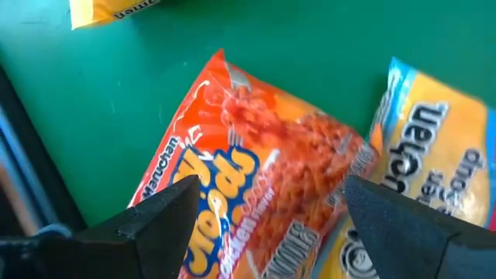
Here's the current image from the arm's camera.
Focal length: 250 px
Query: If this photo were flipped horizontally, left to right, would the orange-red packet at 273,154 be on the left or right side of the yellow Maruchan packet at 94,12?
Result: Left
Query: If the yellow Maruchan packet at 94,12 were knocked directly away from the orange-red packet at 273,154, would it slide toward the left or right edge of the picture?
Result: Left
